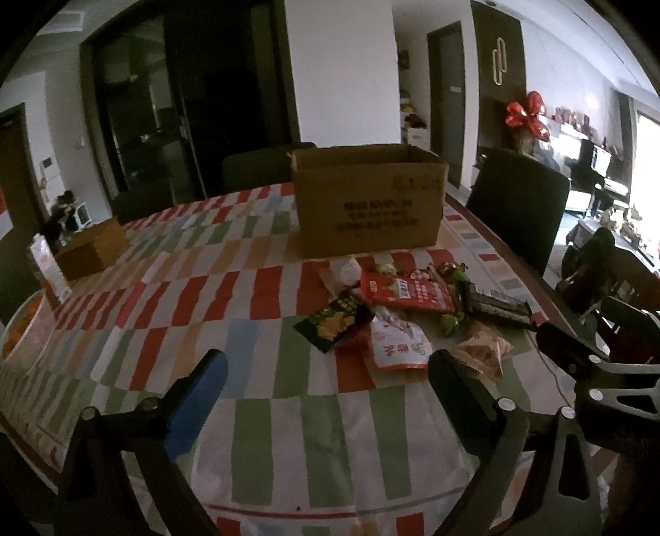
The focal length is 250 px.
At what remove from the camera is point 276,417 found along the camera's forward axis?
0.218 m

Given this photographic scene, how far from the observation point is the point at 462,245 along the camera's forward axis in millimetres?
415

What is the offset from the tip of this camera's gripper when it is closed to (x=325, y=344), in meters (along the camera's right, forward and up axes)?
(-0.002, 0.150, -0.037)

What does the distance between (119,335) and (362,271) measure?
404mm

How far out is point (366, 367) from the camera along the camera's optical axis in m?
0.256

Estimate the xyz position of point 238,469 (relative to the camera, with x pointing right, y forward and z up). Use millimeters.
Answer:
(-81, 174, -172)

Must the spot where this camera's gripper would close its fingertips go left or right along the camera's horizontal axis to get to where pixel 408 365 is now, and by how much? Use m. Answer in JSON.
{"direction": "right", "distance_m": 0.079}

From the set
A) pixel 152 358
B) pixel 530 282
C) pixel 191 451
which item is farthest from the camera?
pixel 530 282

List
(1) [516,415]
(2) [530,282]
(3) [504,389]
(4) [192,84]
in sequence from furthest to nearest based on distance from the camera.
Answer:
1. (4) [192,84]
2. (2) [530,282]
3. (3) [504,389]
4. (1) [516,415]

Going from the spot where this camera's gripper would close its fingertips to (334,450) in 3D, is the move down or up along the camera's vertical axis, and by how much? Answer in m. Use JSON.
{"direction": "down", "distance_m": 0.116}

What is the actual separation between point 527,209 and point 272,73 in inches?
58.71

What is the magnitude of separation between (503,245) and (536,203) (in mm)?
380

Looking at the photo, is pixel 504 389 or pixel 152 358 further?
pixel 152 358

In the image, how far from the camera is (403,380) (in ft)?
0.781

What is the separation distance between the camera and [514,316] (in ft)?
0.834

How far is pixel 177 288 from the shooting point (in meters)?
0.390

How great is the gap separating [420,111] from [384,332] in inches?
158.05

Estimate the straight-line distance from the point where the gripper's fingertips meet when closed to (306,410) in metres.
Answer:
0.132

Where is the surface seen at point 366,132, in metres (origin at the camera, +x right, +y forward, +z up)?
(0.232, 1.321, 0.884)

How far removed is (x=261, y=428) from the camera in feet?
0.685

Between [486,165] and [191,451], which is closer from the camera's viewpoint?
[191,451]

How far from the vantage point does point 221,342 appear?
0.967 feet

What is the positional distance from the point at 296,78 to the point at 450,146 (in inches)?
99.35

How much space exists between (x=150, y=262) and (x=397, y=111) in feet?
4.850

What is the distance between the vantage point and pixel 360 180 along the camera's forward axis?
330mm

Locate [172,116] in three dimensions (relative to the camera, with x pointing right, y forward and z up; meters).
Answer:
(-1.030, 1.192, 1.090)

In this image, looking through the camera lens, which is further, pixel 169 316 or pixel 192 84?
pixel 192 84
